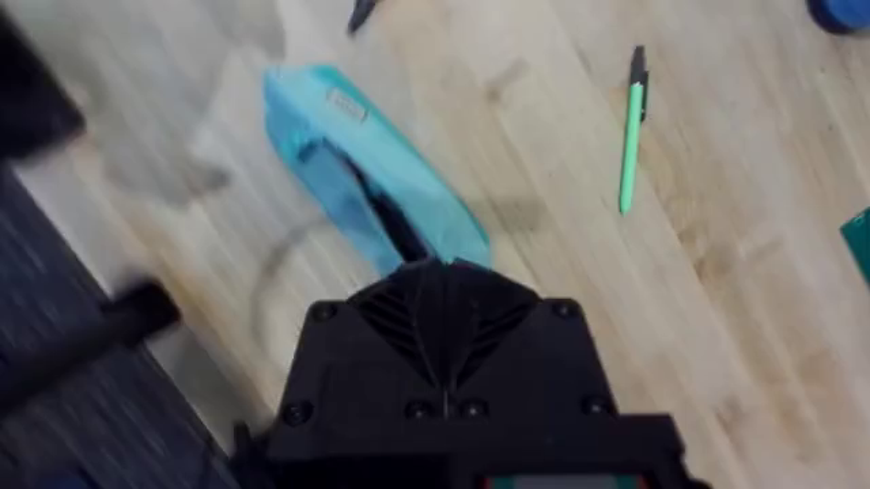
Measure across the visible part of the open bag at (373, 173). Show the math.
Physical size ≈ 8.6 cm
Opposite edges: (326, 216), (408, 142)
Apparent size = √((408 - 326)² + (216 - 142)²) = 110 px
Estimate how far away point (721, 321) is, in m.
0.474
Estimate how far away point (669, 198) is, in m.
0.453
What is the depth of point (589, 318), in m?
0.459
